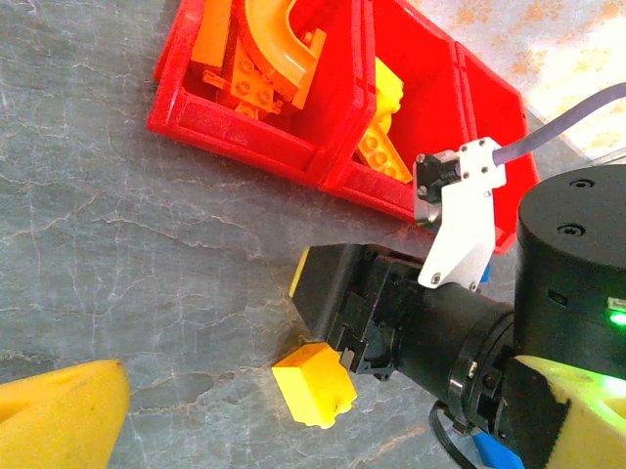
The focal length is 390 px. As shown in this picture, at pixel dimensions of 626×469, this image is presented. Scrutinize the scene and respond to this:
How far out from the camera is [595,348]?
0.104 m

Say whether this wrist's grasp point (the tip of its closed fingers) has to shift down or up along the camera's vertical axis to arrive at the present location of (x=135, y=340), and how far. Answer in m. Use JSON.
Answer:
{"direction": "down", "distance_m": 0.023}

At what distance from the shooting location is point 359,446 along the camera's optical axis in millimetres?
272

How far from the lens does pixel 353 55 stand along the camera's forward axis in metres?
0.263

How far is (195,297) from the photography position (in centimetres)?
23.4

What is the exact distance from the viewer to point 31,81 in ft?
0.700

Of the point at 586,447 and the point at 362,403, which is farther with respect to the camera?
the point at 362,403

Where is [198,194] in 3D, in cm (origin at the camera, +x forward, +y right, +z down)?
(25.3, -7.3, -2.7)

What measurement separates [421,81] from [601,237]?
312mm

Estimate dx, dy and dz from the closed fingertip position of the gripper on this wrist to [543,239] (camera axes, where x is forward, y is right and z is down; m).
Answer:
(0.012, 0.064, -0.033)

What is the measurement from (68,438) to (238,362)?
168 mm

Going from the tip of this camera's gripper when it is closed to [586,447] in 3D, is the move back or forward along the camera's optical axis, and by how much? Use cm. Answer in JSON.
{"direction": "back", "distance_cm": 2.7}

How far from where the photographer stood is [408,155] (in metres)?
0.363

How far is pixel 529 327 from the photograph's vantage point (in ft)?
0.396

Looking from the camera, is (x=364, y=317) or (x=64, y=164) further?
(x=64, y=164)

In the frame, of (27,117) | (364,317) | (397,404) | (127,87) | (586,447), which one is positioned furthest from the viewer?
(397,404)

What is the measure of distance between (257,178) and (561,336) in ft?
0.718

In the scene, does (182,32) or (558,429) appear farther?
(182,32)

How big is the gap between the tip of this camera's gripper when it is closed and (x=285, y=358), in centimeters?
17.1

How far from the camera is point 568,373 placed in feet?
0.259

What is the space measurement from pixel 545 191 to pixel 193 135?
184 mm

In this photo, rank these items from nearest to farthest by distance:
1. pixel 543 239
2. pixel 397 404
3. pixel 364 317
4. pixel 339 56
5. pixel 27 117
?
1. pixel 543 239
2. pixel 364 317
3. pixel 27 117
4. pixel 339 56
5. pixel 397 404

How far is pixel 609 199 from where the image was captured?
112mm

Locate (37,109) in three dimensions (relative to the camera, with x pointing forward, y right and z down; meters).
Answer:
(0.211, -0.150, -0.070)

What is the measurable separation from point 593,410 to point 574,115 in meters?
0.153

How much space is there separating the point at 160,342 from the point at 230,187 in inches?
4.41

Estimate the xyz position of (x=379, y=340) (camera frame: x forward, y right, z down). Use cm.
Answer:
(19.2, 3.5, 5.3)
